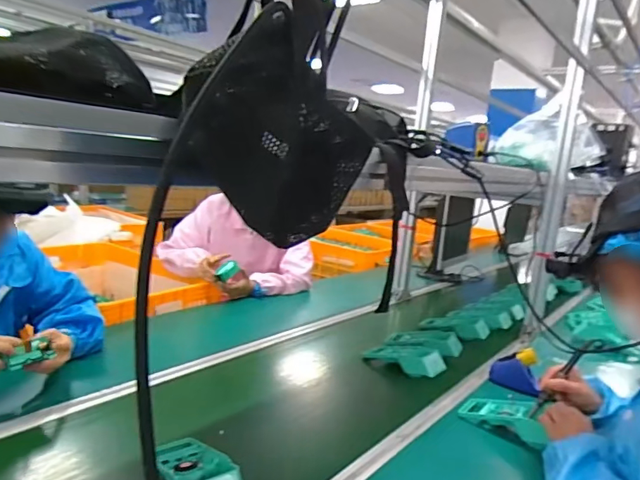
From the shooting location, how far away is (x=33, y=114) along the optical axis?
0.33 meters

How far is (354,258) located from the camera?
2271 mm

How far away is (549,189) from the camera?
1.37 m

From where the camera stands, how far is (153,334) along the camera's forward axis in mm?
1292

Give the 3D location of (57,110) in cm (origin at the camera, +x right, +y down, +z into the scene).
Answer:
(-19.0, -9.4, 34.7)

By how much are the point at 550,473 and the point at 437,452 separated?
175 mm

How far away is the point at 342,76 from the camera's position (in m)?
1.44

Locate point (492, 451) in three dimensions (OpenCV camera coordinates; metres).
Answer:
(0.299, 0.365, 0.838)

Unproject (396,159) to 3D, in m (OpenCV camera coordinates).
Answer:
(0.108, -0.113, 0.682)

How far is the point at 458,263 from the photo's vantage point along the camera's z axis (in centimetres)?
216.1

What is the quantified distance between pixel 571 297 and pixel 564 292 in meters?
0.03

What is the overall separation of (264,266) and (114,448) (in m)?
0.86

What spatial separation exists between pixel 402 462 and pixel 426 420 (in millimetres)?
165

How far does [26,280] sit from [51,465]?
49.9 cm

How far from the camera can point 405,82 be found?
1.54 meters

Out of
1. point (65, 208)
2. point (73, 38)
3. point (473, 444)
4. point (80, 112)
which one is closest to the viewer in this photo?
point (80, 112)

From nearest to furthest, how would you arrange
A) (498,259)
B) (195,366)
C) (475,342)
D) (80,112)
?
1. (80,112)
2. (195,366)
3. (475,342)
4. (498,259)

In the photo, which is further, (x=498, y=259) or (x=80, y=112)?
(x=498, y=259)

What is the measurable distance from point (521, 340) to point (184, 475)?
3.567 ft

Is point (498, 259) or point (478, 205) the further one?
point (498, 259)

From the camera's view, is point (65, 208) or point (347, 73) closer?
point (347, 73)

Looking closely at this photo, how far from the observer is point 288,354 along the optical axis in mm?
2643

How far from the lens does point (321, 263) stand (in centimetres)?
238.5
